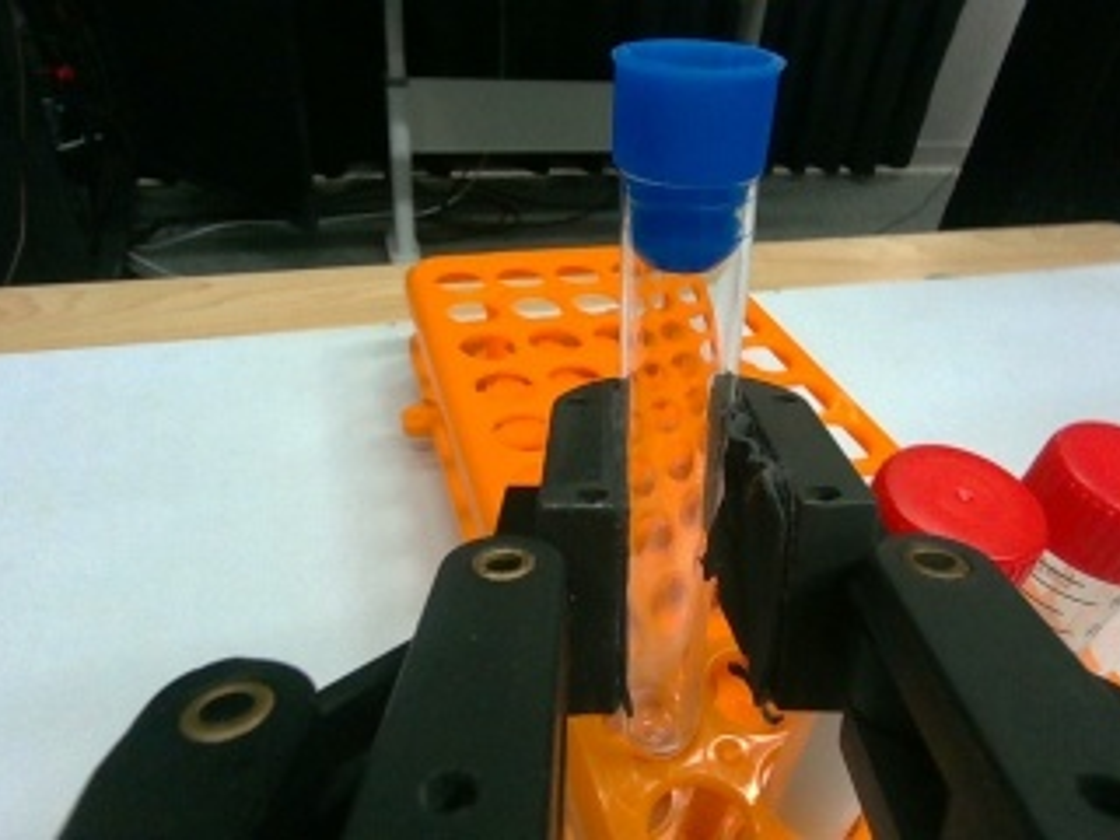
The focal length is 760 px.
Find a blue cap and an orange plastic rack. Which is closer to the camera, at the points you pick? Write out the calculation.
Blue cap: at (698, 85), depth ≈ 5.9 cm
Orange plastic rack: at (516, 313), depth ≈ 26.3 cm
Depths: 5.9 < 26.3
Closer: blue cap
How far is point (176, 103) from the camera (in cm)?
153.0
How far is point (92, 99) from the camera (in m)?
1.561
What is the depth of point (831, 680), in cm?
8.1
